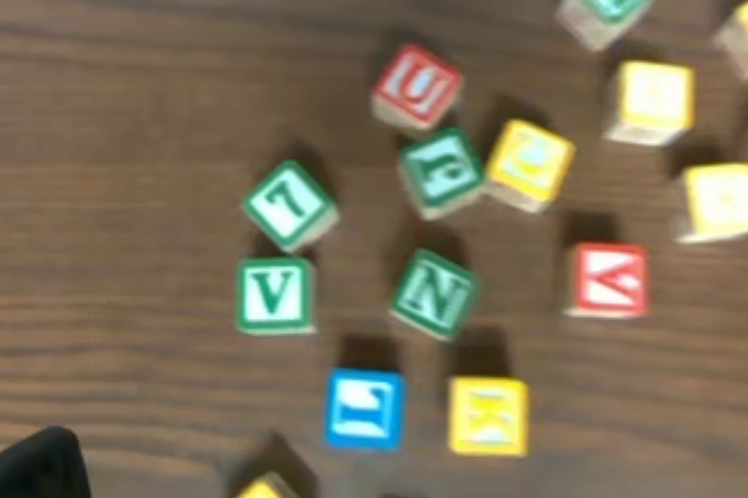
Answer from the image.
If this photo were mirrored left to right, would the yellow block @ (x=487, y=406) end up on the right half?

No

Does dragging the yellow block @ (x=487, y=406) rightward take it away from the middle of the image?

Yes

